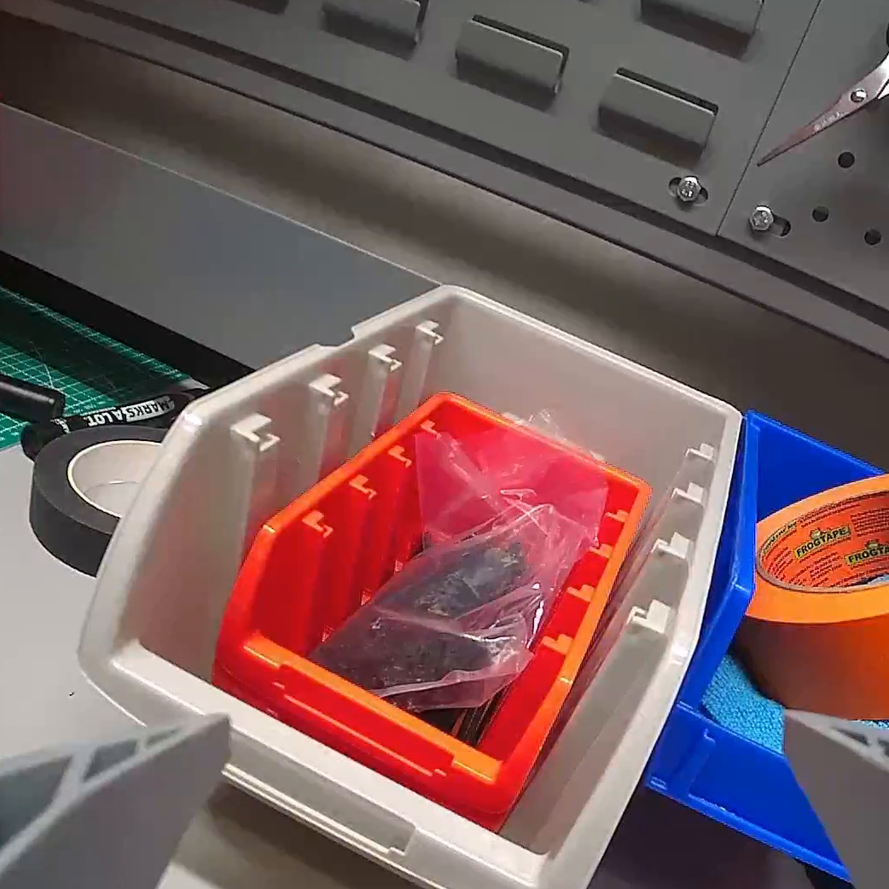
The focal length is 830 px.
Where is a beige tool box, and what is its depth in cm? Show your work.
Pixel: (379, 826)
Edge pixels: (155, 457), (677, 692)
Apparent size = sqrt((677 - 155)^2 + (692 - 457)^2) = 572 px
True size: about 14.9 cm
Distance = focal length * true size / apparent size = 830 * 14.9 / 572 = 21.6 cm
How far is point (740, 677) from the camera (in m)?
0.272
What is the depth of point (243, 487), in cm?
24.0
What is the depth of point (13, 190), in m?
0.437
